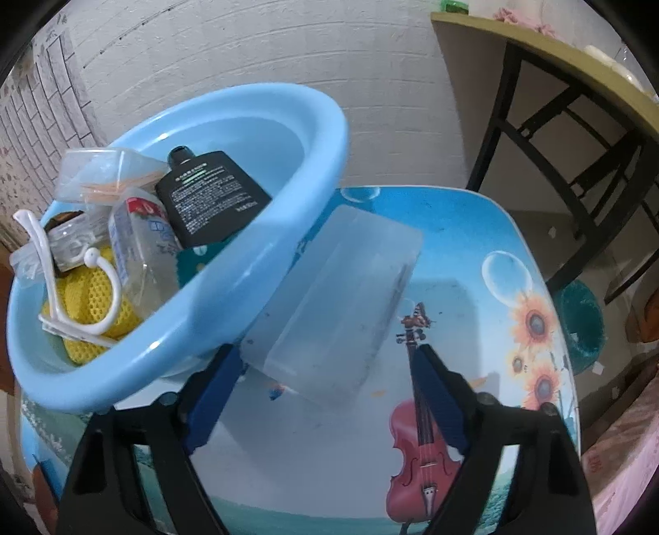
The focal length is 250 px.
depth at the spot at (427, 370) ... 9 cm
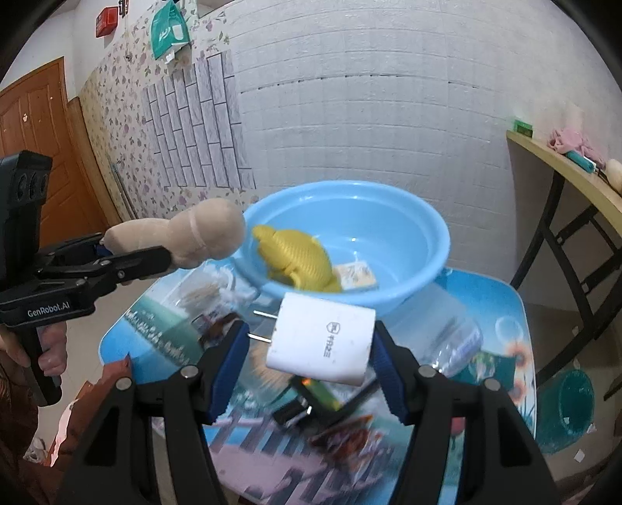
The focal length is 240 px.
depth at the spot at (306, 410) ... 17 cm
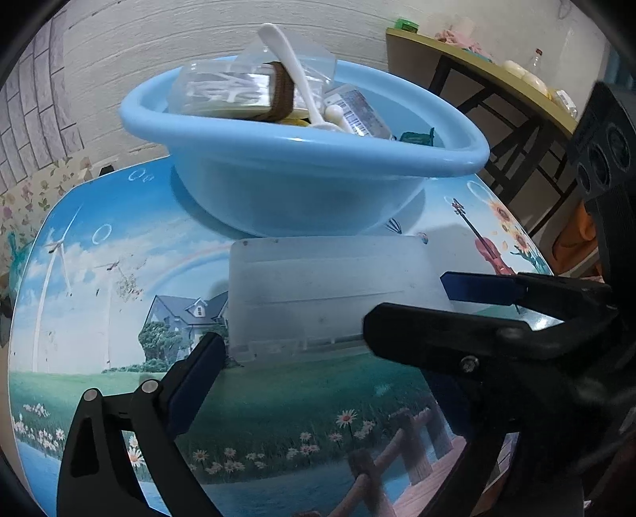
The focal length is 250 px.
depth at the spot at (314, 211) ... 11 cm
